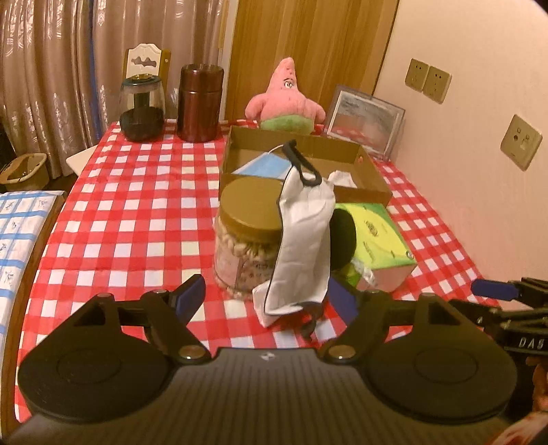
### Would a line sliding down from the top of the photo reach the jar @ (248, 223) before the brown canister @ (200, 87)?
No.

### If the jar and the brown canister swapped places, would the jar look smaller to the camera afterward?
Yes.

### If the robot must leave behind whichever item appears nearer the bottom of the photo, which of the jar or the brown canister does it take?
The brown canister.

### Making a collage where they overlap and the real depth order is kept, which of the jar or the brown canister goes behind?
The brown canister.

